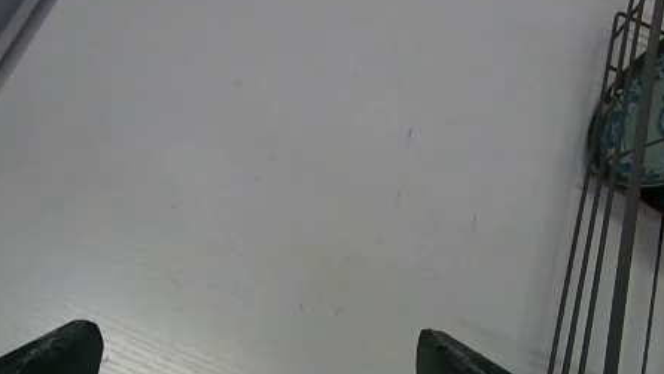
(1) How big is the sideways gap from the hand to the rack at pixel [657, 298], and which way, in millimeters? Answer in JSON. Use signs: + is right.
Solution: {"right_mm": 307}
